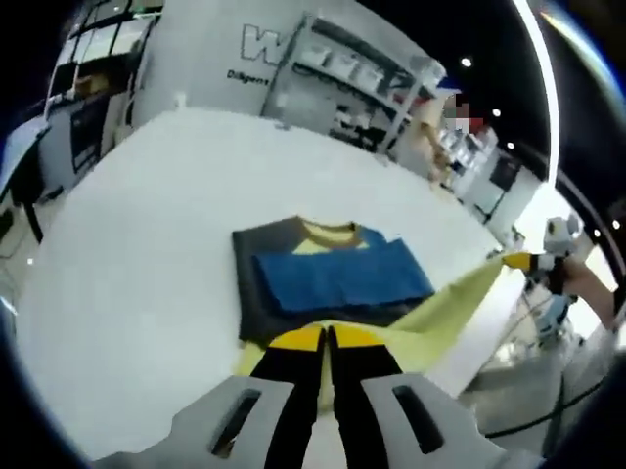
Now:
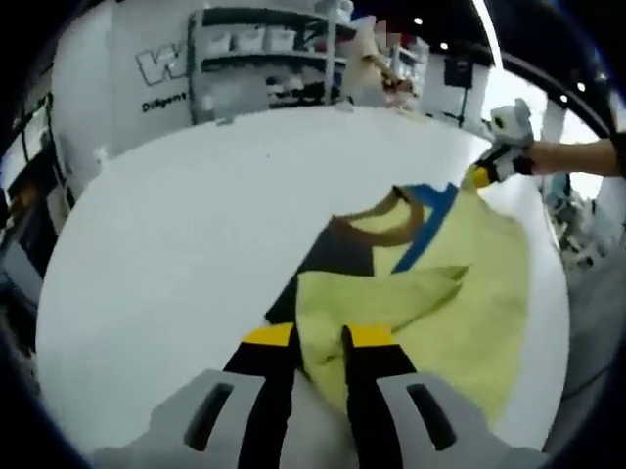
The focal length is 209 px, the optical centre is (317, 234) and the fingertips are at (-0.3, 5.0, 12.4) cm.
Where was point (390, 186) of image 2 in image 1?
[353, 222]
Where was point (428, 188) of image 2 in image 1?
[380, 235]
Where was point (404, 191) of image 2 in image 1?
[356, 227]
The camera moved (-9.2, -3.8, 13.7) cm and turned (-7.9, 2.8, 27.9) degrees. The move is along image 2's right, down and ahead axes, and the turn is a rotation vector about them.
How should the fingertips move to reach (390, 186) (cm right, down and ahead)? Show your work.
In image 1: (353, 222)
Lens distortion: too large to triangulate
Depth: about 30.0 cm
Right of the camera: about 11.3 cm
Down from the camera: about -7.5 cm
From the fingertips = (right, down, depth) - fingertips = (11.3, -7.5, 30.0) - (-0.3, 5.0, 12.4) = (11.6, -12.5, 17.6) cm
Between the fingers? no
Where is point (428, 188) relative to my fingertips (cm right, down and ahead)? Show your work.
In image 1: (380, 235)
Lens distortion: too large to triangulate
Depth: about 28.2 cm
Right of the camera: about 17.2 cm
Down from the camera: about -7.2 cm
From the fingertips = (right, down, depth) - fingertips = (17.2, -7.2, 28.2) - (-0.3, 5.0, 12.4) = (17.5, -12.2, 15.8) cm
Between the fingers? no
